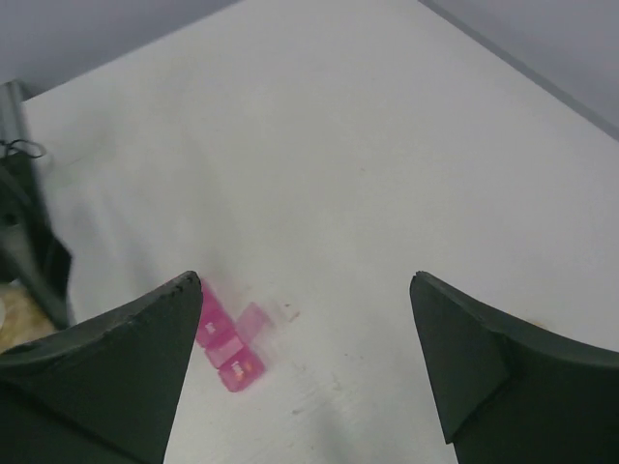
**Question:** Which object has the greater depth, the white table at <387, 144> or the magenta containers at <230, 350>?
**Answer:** My answer is the white table.

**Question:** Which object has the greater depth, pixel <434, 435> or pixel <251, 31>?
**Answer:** My answer is pixel <251, 31>.

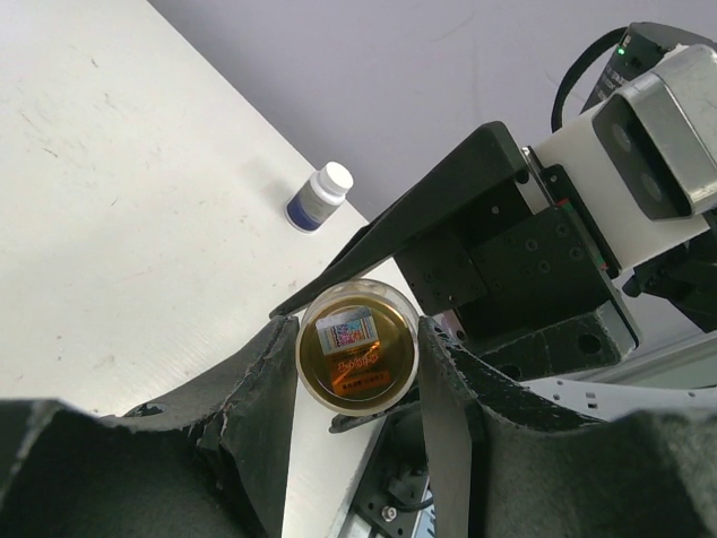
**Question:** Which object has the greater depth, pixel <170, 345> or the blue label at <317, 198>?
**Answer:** My answer is the blue label at <317, 198>.

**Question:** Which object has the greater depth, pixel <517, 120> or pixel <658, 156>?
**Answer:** My answer is pixel <517, 120>.

